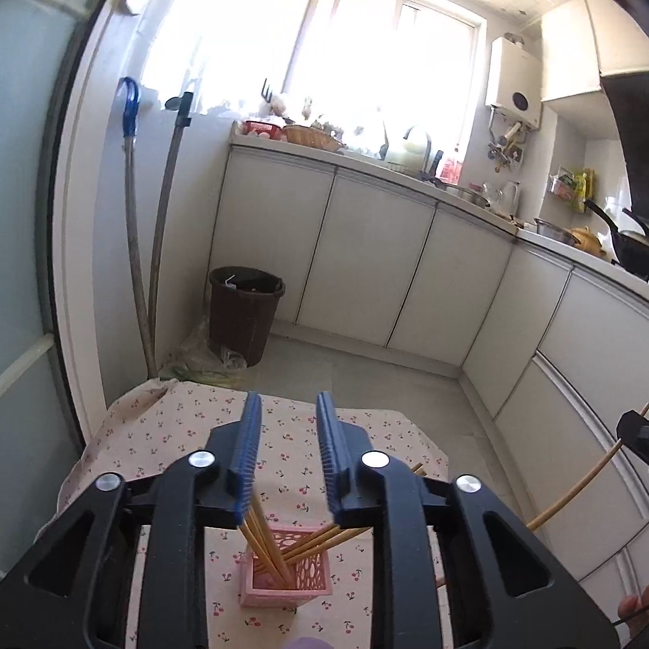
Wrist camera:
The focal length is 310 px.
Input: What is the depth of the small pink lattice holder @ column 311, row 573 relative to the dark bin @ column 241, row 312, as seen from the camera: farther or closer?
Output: closer
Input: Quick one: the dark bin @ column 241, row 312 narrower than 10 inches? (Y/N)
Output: Y.
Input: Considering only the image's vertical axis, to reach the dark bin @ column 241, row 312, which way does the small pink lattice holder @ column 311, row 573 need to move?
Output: up
